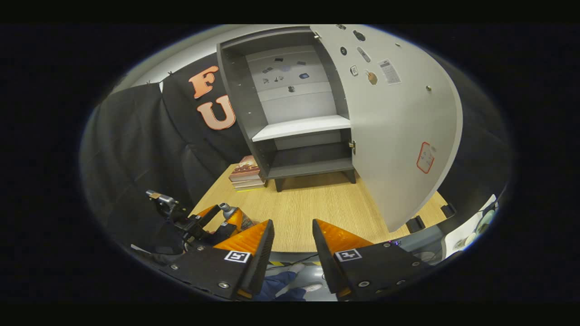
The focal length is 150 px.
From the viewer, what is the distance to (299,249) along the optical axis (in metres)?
0.43

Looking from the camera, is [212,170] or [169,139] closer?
[169,139]

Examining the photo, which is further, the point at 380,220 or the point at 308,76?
the point at 308,76

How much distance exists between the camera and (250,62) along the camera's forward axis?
0.62 m

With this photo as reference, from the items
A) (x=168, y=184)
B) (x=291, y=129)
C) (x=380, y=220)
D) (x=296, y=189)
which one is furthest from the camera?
(x=168, y=184)

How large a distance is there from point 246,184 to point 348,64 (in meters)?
0.85

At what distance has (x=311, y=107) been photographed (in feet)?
2.76

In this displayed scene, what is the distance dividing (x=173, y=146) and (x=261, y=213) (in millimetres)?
1104

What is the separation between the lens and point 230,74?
1.283 feet

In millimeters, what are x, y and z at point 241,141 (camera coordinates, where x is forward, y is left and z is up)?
(1135, 412, 243)

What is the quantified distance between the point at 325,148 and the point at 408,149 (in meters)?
0.73

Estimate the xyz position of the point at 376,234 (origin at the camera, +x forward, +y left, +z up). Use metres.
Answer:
(0.390, -0.304, -0.274)

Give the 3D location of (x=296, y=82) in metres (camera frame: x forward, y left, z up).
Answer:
(0.736, -0.036, 0.579)

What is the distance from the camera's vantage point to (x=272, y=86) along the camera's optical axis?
75.3 centimetres

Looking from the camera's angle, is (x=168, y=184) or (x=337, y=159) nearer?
(x=337, y=159)

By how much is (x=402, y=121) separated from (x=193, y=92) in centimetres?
130.9

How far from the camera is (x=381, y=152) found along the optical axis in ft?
1.04

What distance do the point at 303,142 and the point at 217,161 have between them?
0.83m

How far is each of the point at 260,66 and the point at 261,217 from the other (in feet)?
3.13

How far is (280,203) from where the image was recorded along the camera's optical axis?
68.6 cm

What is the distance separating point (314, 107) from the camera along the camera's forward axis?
840 mm

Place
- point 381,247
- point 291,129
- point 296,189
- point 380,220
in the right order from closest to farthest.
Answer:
point 381,247 → point 380,220 → point 291,129 → point 296,189

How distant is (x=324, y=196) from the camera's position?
657 mm
